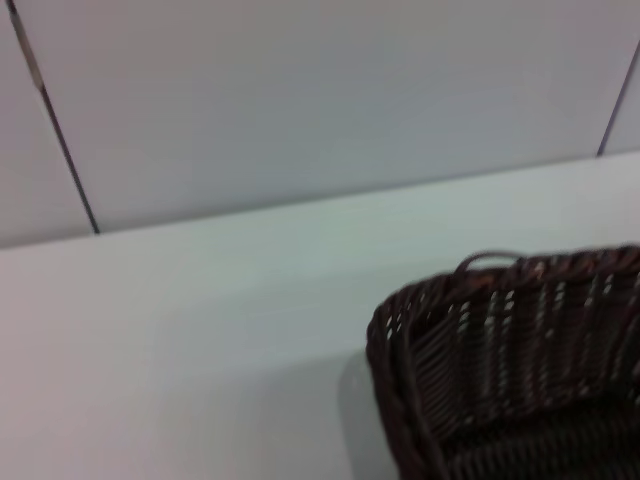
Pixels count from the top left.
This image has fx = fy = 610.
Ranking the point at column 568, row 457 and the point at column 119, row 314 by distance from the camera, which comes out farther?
point at column 119, row 314
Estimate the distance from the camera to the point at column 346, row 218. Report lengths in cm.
48.9
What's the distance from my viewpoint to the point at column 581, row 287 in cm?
36.0
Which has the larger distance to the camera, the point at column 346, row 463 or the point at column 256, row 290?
point at column 256, row 290
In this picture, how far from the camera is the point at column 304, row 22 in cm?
38.6
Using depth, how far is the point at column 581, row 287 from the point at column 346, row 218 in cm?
18.9
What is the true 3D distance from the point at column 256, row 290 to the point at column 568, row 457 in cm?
22.0
